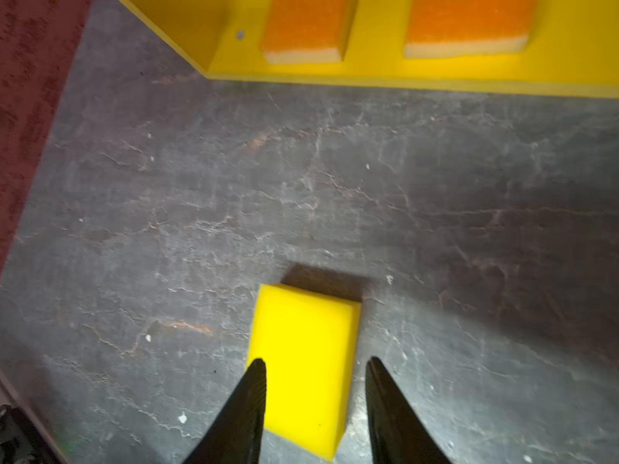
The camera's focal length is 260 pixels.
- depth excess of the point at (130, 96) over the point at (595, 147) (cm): 18.3
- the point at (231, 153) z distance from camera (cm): 25.4
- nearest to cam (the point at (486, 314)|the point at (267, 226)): point at (486, 314)
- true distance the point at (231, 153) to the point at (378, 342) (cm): 20.3
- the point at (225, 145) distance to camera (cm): 25.8
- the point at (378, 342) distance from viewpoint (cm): 18.2
